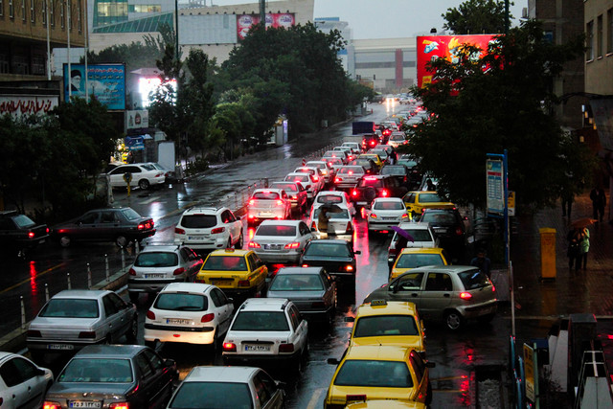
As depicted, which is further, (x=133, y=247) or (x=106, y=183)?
(x=106, y=183)

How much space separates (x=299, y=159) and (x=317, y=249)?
49.7m

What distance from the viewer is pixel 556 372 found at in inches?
551

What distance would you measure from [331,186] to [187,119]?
1457 cm

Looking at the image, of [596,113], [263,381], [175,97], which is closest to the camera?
[263,381]

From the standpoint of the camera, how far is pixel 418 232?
1115 inches

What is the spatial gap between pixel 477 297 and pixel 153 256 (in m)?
9.01

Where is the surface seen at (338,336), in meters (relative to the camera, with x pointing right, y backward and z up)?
(0.74, -20.48, -3.03)

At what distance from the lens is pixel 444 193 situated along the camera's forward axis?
3103 cm

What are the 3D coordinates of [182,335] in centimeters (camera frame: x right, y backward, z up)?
(-253, -1822, -268)

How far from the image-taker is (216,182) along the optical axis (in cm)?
5791

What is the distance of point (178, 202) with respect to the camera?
47625 millimetres

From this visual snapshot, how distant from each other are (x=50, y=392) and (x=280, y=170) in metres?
51.6

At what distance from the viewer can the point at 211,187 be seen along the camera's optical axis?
54.9 m

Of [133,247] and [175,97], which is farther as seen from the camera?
[175,97]

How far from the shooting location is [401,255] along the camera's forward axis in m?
23.9

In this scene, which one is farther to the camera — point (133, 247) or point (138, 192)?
point (138, 192)

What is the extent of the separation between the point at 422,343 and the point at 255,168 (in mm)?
52287

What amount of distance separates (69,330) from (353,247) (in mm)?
17444

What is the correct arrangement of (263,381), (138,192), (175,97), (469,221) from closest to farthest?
1. (263,381)
2. (469,221)
3. (138,192)
4. (175,97)

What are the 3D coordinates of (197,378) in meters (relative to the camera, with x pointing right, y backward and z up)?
(-1.50, -12.29, -2.40)

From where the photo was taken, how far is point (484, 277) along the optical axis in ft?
69.3

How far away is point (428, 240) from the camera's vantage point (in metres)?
28.0
